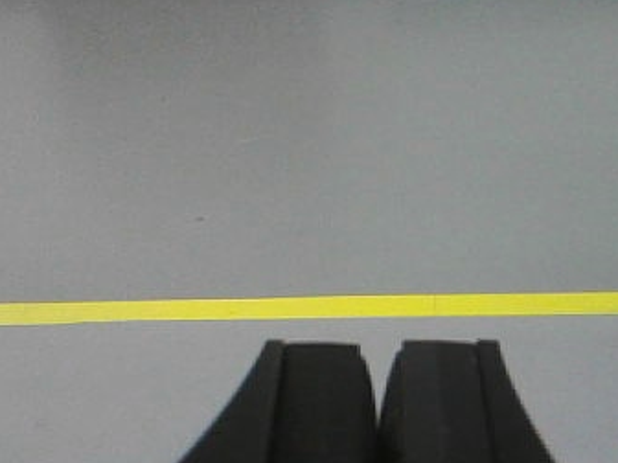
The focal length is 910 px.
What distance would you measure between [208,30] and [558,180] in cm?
117.1

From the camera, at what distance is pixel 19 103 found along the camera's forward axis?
87.82 inches

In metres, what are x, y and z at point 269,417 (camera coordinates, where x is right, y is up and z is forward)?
(-0.005, -0.023, 0.115)

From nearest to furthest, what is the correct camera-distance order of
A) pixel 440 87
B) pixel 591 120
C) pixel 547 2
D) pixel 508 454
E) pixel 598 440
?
pixel 508 454
pixel 598 440
pixel 591 120
pixel 440 87
pixel 547 2

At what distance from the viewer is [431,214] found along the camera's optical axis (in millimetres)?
1684

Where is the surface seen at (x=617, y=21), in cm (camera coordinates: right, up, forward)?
(80.9, 55.4, 231.3)

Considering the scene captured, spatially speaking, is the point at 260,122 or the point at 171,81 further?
the point at 171,81

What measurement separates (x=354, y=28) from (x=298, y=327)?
1221 mm

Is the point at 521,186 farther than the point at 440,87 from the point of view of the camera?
No

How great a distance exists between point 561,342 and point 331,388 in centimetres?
131.2

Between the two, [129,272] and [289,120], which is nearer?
[129,272]

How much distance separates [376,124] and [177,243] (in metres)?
0.55

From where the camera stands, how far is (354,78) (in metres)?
2.18

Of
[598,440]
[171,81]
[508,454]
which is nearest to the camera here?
[508,454]

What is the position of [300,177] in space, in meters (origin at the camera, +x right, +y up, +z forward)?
(-0.017, 0.110, 1.834)

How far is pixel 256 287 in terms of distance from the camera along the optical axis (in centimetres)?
156.1

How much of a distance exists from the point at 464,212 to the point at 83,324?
0.69 metres

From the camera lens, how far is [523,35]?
7.513 feet

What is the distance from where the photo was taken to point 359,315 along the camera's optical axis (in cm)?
147.4

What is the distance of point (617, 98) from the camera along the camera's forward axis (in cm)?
197.7

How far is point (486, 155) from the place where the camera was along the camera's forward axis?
1838mm

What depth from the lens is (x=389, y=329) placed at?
56.33 inches

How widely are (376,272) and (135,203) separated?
53.7 centimetres
